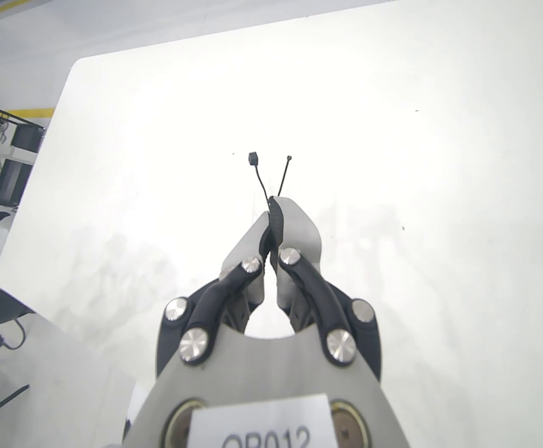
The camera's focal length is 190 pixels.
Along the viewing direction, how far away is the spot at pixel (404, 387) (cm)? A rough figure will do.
Estimated at 18cm.
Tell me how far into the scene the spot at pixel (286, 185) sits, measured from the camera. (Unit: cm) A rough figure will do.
Depth: 26cm.
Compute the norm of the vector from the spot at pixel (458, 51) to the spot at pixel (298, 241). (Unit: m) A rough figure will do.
It comes to 0.30m.
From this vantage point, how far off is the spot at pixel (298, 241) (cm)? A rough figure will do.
Roughly 9cm.
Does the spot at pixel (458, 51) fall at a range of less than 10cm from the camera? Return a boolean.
false
